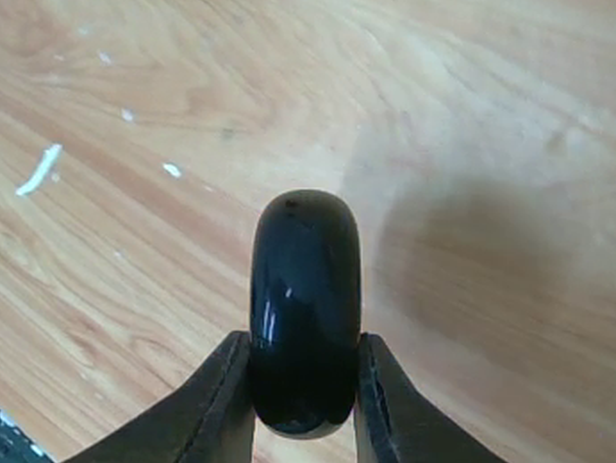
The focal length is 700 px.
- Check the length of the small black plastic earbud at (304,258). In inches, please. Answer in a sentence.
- The estimate for the length of the small black plastic earbud at (304,258) is 1.8 in.
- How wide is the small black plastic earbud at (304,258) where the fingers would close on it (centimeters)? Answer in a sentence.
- The small black plastic earbud at (304,258) measures 2.0 cm across.
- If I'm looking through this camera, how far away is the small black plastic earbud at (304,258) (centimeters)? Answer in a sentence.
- The camera is separated from the small black plastic earbud at (304,258) by 12.4 cm.
